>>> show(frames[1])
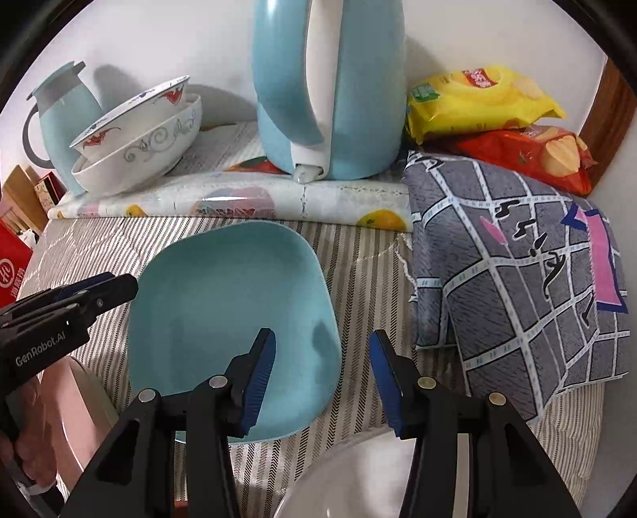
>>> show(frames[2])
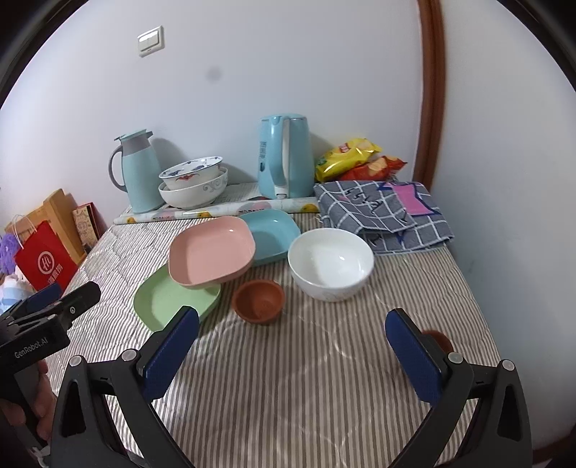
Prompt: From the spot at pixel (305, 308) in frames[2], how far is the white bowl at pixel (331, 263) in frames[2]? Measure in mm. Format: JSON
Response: {"answer_mm": 87}

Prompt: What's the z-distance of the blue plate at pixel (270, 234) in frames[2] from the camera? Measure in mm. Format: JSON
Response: {"answer_mm": 437}

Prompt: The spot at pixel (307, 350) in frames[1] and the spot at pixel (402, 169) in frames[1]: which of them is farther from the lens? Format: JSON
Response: {"answer": "spot at pixel (402, 169) in frames[1]"}

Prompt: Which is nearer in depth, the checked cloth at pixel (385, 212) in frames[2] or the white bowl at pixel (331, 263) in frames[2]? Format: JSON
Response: {"answer": "white bowl"}

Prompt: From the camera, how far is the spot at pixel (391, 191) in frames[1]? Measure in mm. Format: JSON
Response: {"answer_mm": 179}

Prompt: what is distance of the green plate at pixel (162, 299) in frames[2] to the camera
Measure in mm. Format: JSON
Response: {"answer_mm": 325}

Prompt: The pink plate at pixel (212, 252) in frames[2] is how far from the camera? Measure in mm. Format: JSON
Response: {"answer_mm": 356}

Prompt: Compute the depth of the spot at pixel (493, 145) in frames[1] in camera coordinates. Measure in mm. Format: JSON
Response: {"answer_mm": 180}

